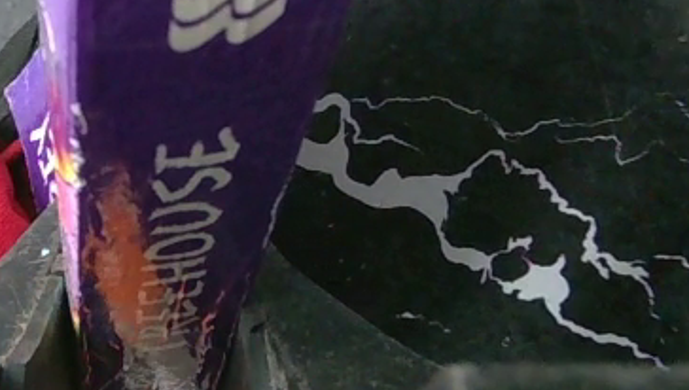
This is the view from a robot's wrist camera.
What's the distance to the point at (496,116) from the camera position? It's roughly 0.173m from the lens.
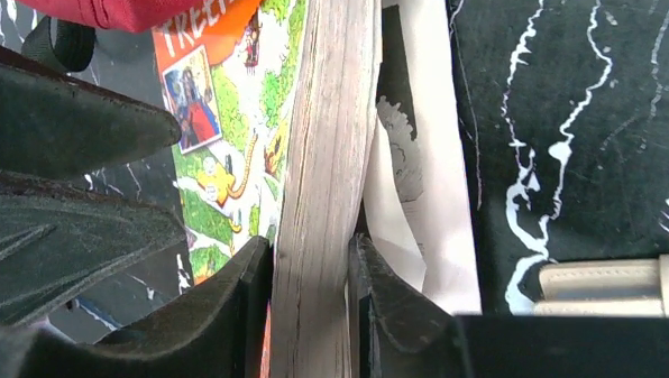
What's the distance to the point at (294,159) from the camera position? It's roughly 0.127m from the lens.
